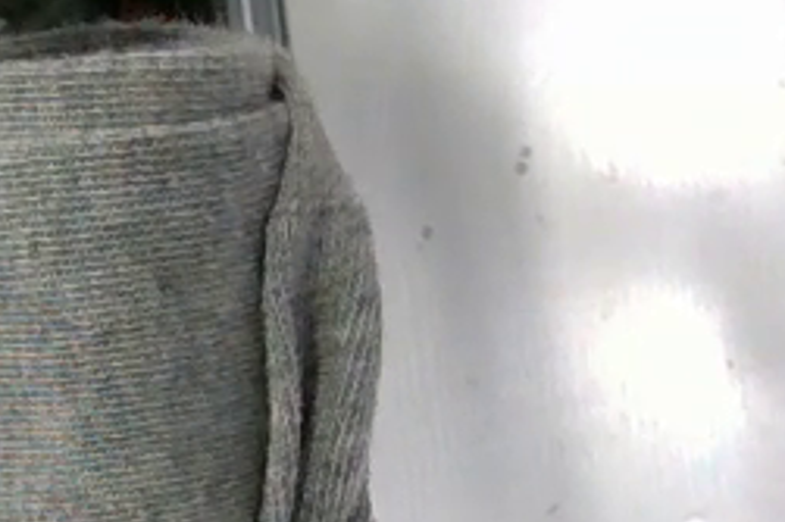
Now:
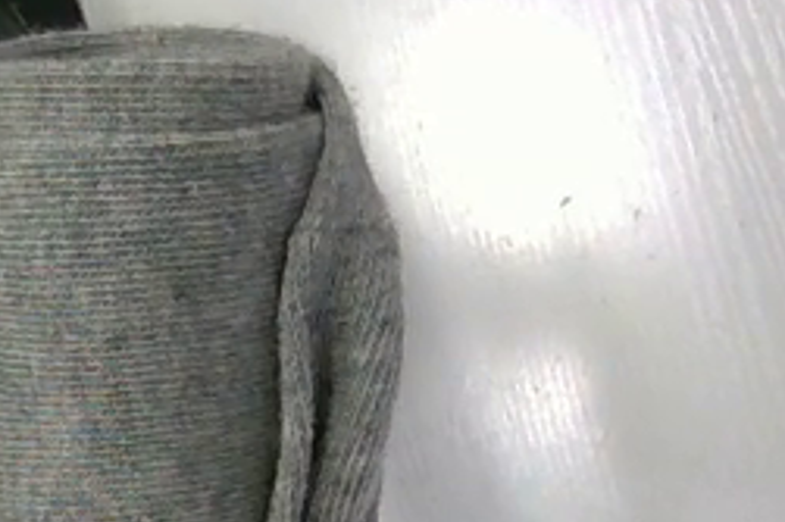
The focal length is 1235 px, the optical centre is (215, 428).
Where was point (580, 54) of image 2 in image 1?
out of view
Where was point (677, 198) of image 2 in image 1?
out of view
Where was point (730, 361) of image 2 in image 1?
out of view
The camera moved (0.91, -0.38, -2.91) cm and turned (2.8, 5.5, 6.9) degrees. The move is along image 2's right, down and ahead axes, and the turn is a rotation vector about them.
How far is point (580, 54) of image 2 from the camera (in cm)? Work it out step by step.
Match in image 1: out of view, so can't triangulate
Depth ≈ 39.9 cm
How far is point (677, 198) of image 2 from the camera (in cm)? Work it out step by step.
Match in image 1: out of view, so can't triangulate
Depth ≈ 38.2 cm
